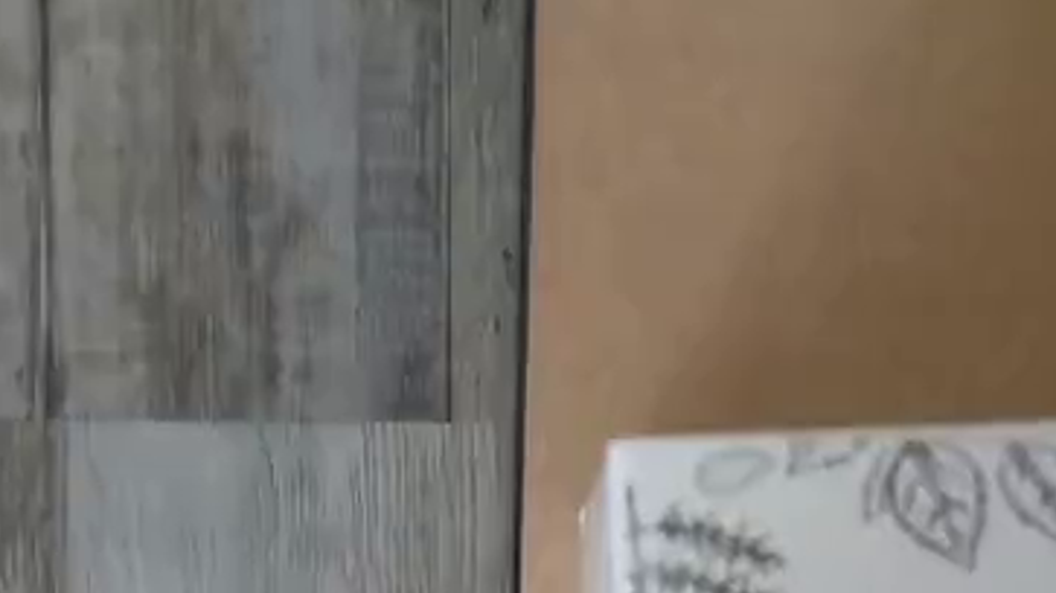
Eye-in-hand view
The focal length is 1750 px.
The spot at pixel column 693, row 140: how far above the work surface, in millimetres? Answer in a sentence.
Its height is 0 mm.
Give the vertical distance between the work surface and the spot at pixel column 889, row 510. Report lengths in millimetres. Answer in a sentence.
Its height is 183 mm.
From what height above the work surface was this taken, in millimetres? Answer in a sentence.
It's 309 mm up.
